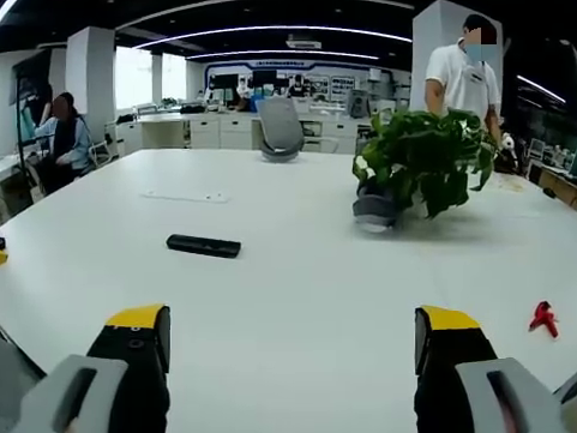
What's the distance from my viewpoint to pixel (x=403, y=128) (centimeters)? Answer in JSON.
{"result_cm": 51.3}
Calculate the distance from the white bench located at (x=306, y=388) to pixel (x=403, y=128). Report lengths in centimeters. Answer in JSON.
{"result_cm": 53.8}
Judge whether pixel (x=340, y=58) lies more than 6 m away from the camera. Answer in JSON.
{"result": false}
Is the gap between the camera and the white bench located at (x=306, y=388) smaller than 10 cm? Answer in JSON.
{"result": false}
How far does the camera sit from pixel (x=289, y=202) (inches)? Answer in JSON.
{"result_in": 26.5}
